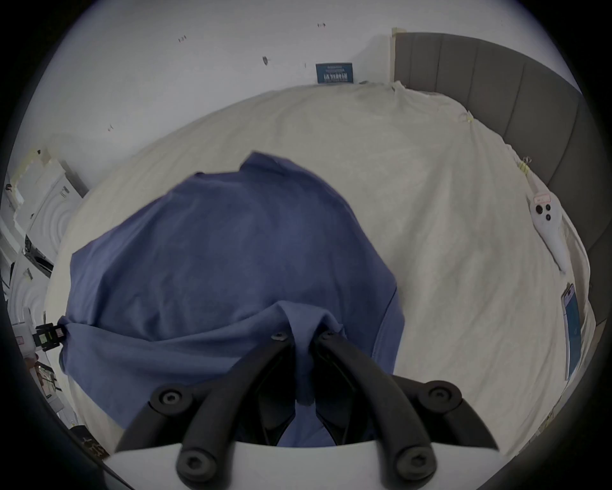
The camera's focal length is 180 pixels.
Need the closer of the spot at (352, 363) and the spot at (318, 168) to the camera.
The spot at (352, 363) is closer.
Q: distance between the spot at (318, 168) and the spot at (352, 176) in mm?
About 44 millimetres, straight-line.
For this image, determine the depth of the spot at (398, 127). (in mm)
Around 258 millimetres.
Roughly how far is the spot at (352, 363) from the spot at (415, 343) in the actual scene in mm?
Somewhere around 83 millimetres.
Please determine how far apart the spot at (398, 127) and the spot at (331, 216) are. (in mm)
About 262 millimetres.
Of the spot at (415, 343) and the spot at (352, 176), is the latter farther from the camera?
Yes.
